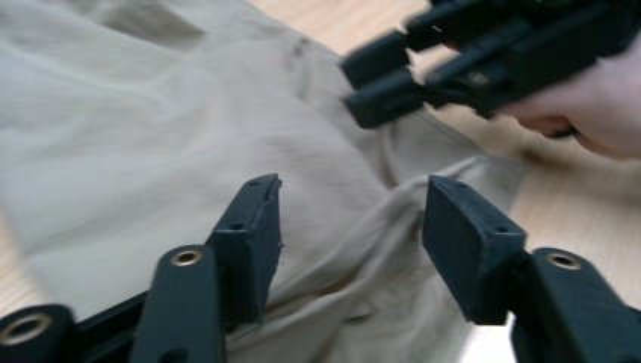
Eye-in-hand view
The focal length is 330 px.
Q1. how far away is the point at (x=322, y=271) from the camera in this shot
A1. 0.172 m from the camera.

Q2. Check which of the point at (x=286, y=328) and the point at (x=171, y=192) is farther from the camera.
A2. The point at (x=171, y=192), by depth.

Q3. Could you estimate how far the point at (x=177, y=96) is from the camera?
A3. Approximately 0.250 m.

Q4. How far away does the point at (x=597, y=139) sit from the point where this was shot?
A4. 0.194 m.

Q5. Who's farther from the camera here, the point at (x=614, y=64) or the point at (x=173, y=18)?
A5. It would be the point at (x=173, y=18).

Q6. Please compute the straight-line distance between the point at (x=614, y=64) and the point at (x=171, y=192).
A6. The distance is about 0.248 m.

